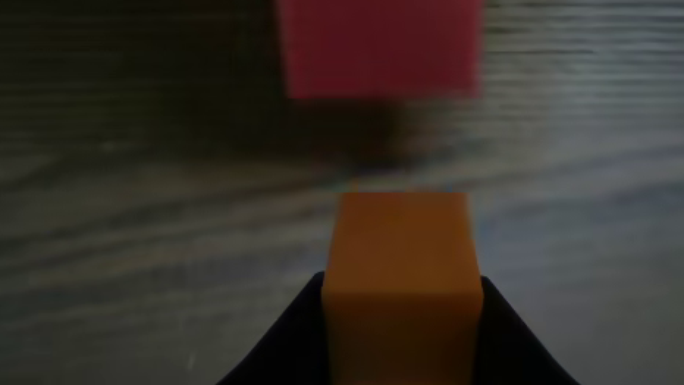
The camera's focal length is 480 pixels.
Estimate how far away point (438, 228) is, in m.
0.089
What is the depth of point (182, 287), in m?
0.144
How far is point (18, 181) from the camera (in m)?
0.127
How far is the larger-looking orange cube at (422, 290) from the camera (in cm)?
7.8
